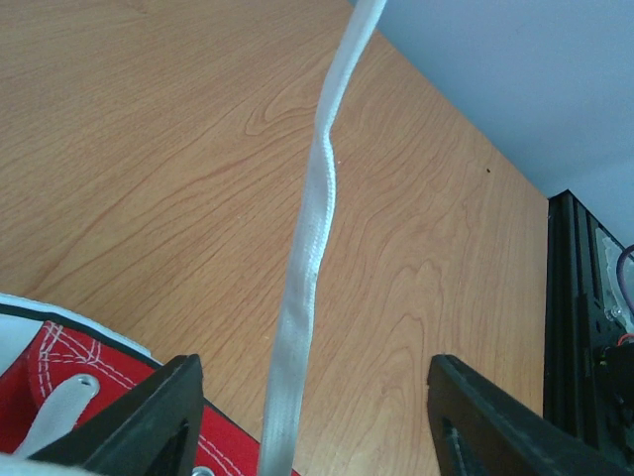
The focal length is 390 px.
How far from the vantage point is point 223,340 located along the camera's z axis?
19.8cm

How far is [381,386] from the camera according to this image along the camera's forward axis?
23.7cm

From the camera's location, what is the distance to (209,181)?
0.241m

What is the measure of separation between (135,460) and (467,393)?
0.065 m

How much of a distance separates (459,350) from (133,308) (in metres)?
0.228

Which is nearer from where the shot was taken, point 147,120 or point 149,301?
point 149,301

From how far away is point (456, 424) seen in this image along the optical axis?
0.086 m

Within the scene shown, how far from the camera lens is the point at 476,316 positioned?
12.64 inches

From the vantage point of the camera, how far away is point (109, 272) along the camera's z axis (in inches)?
7.25

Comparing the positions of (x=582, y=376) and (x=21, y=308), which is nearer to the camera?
(x=21, y=308)

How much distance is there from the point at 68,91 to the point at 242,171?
108 millimetres

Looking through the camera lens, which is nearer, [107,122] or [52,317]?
[52,317]

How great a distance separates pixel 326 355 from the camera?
8.91 inches

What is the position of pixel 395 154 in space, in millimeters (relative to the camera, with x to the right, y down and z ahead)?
(80, -83, 375)

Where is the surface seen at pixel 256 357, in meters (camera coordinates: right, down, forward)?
(-0.030, 0.062, 0.203)

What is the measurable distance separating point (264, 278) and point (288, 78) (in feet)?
0.650

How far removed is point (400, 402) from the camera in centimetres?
23.8
